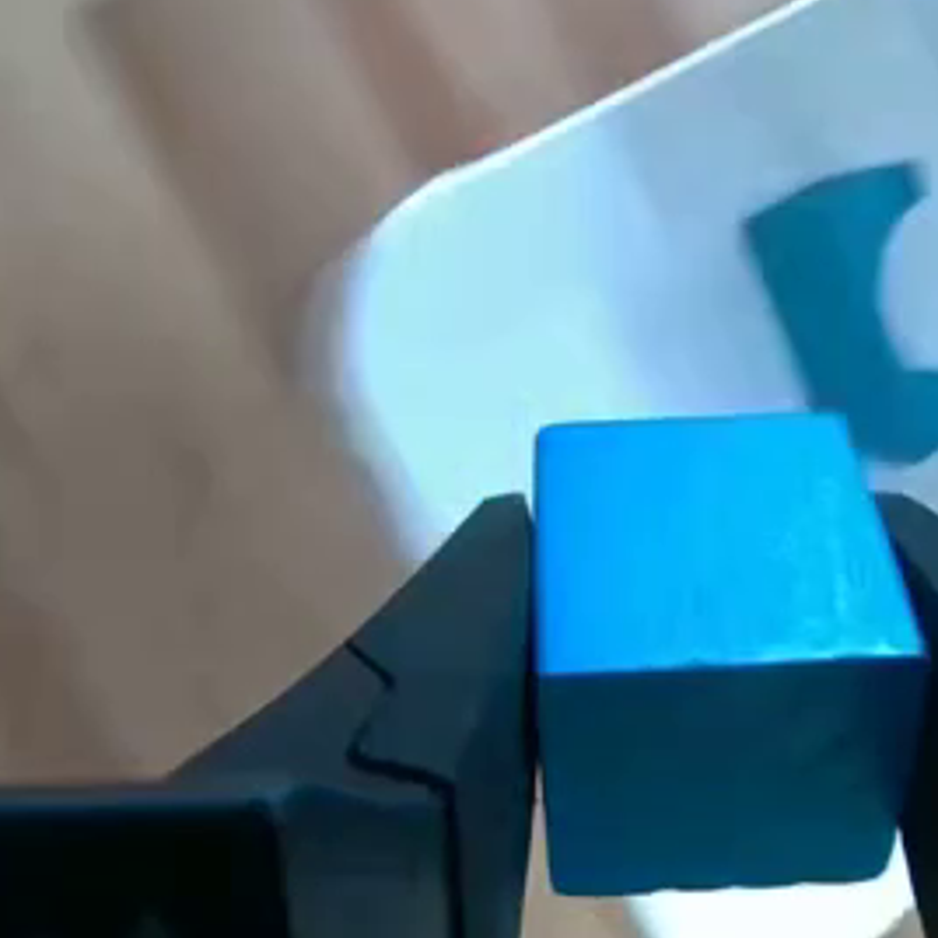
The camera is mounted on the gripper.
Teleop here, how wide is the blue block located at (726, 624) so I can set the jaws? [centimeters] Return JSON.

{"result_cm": 2.7}

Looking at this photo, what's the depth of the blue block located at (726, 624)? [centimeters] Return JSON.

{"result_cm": 8.2}

